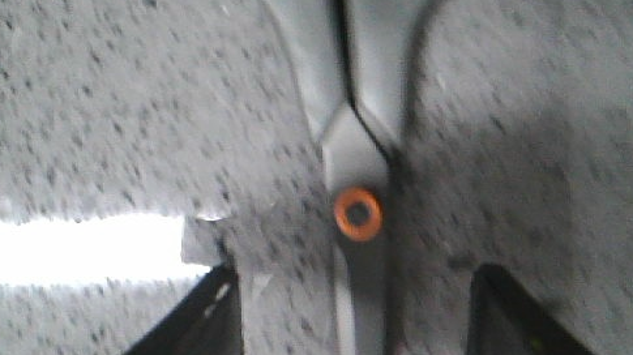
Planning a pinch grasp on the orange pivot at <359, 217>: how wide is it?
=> Close to 1.1 cm.
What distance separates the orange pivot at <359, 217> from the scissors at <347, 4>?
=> About 5.0 cm.
